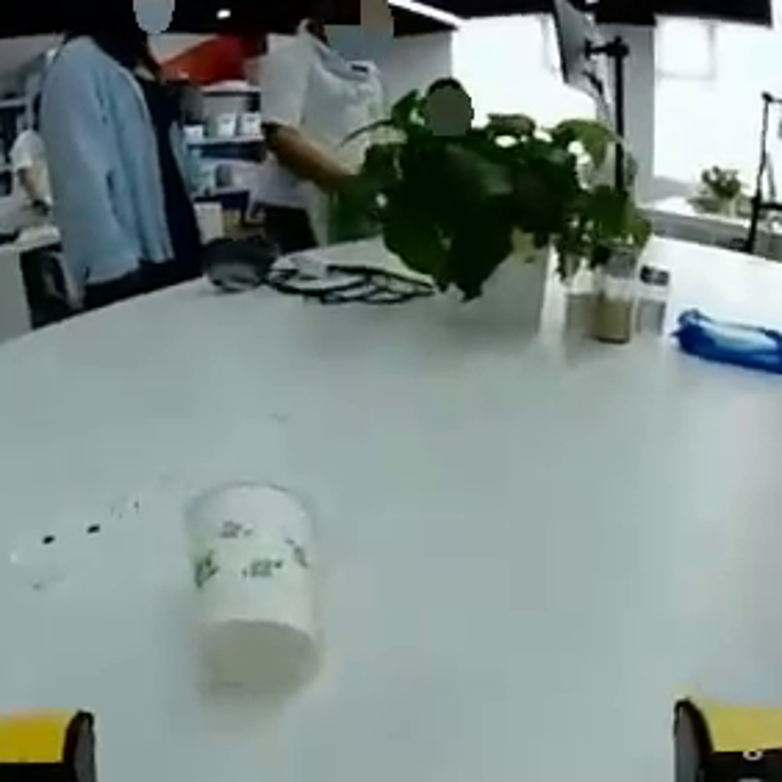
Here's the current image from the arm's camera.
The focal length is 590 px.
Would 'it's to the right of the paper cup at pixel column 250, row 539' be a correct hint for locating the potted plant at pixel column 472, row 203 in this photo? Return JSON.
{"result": "yes"}

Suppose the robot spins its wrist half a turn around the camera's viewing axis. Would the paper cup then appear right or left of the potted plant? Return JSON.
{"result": "right"}

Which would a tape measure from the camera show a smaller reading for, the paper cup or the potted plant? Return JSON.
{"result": "the paper cup"}

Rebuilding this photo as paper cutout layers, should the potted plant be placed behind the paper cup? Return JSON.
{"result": "yes"}

